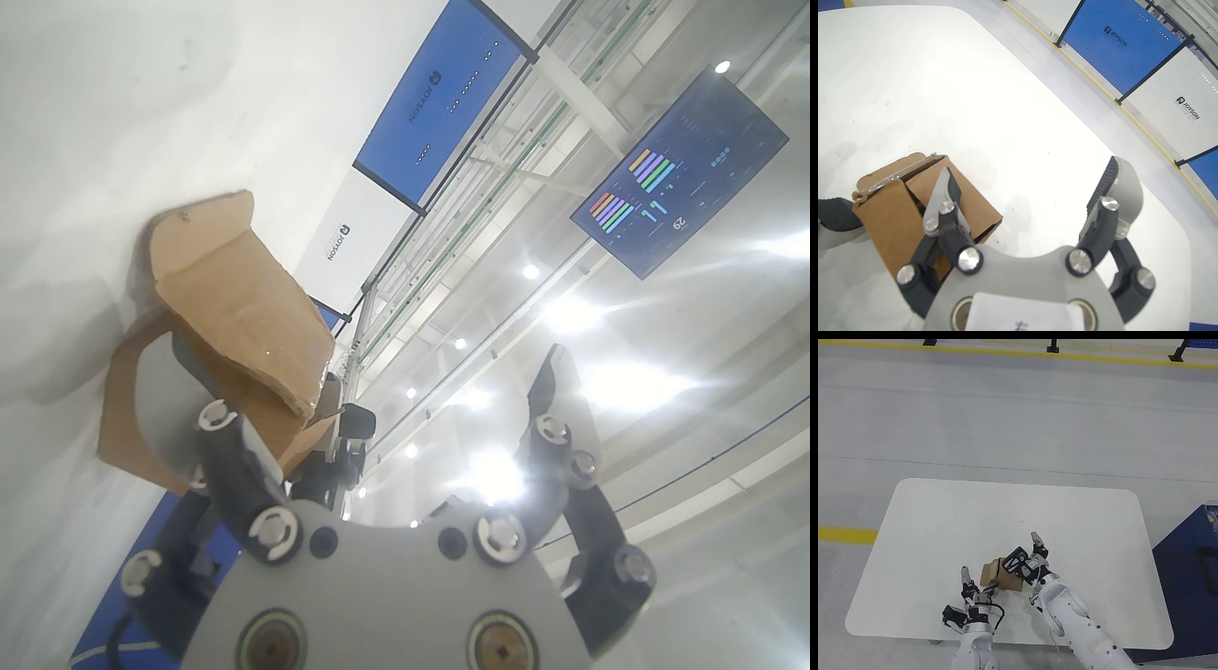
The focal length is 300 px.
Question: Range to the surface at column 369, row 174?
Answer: I'd say 2.85 metres.

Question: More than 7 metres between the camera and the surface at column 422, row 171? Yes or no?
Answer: no

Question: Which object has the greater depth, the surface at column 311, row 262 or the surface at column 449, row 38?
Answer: The surface at column 311, row 262 lies farther out.

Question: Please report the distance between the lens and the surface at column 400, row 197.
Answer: About 2.91 metres.

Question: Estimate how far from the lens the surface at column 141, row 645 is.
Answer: About 0.39 metres from the camera.

